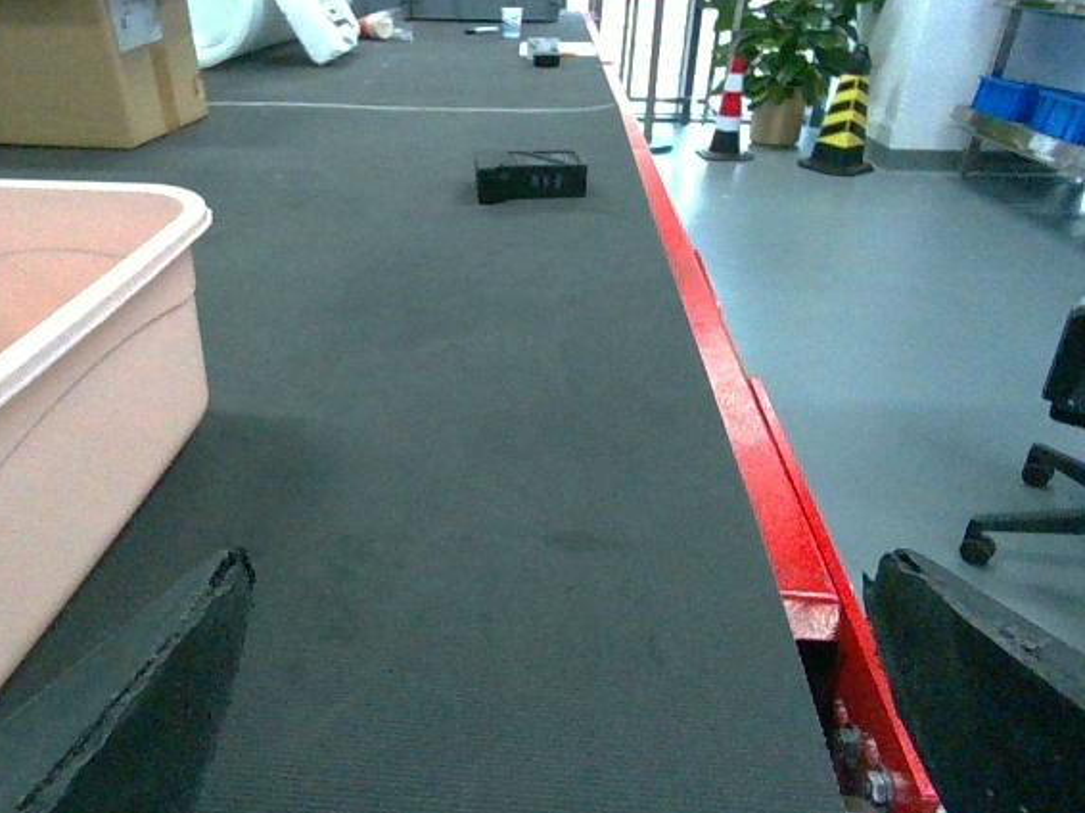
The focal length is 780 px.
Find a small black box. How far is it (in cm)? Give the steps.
Location: (530, 177)
Opposite edges: (474, 179), (587, 170)
Apparent size = √((587 - 474)² + (179 - 170)²) = 113 px
Real size ≈ 13.9 cm
Depth = focal length · real size / apparent size = 780 · 13.9 / 113 = 95.9 cm
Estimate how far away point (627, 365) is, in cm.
59.0
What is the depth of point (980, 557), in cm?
152.5
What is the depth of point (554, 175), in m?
0.944
